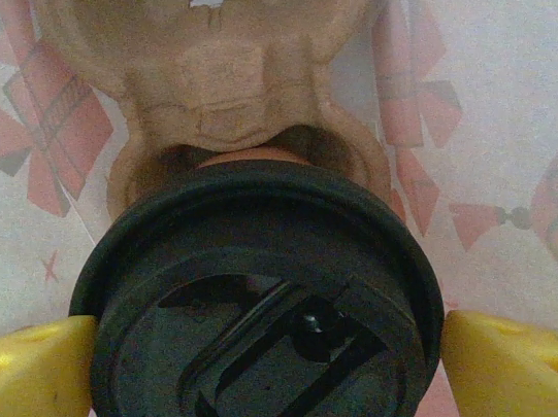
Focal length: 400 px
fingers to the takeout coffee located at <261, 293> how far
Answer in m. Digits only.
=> 0.024
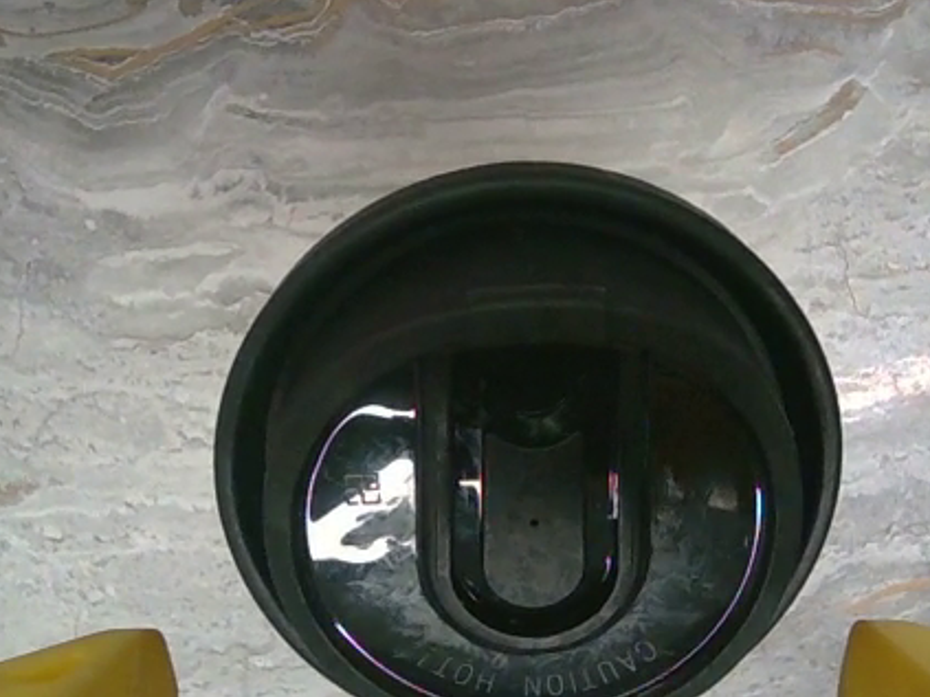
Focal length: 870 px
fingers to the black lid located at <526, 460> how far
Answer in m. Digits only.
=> 0.026
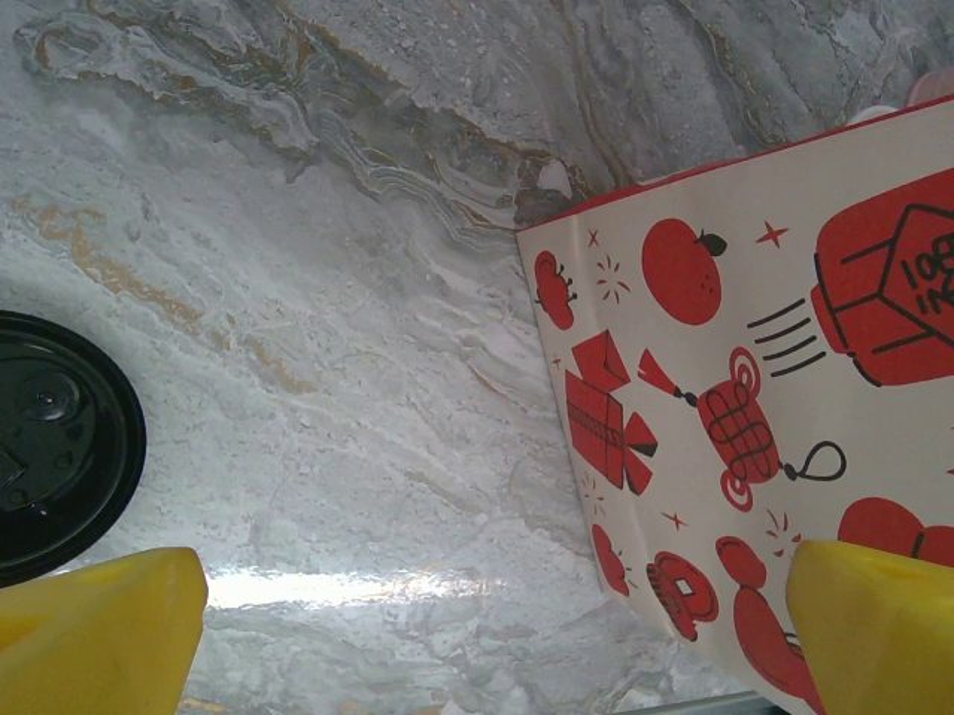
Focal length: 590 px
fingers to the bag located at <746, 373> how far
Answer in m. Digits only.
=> 0.133
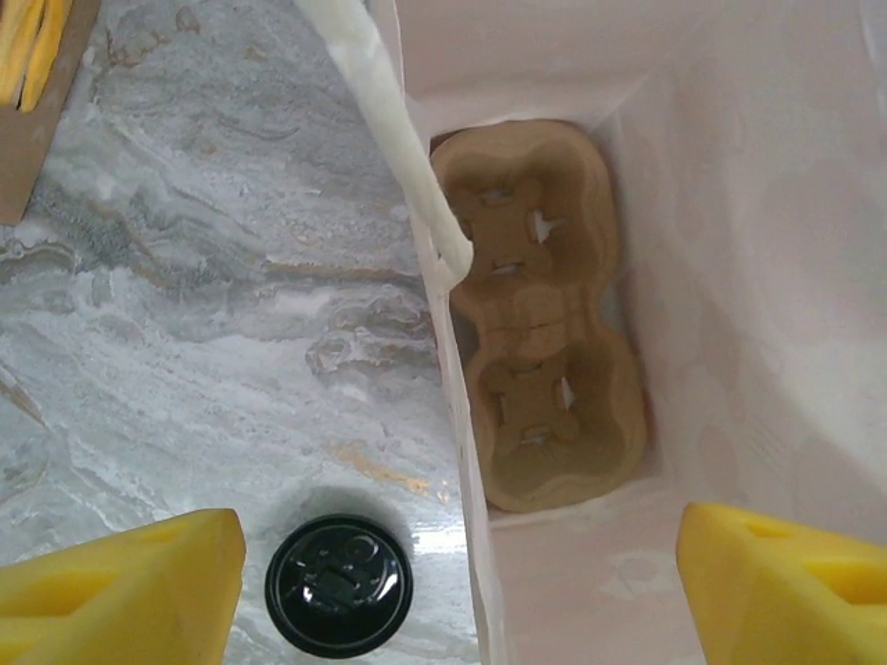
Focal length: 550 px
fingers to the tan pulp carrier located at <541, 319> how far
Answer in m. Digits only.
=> 0.217
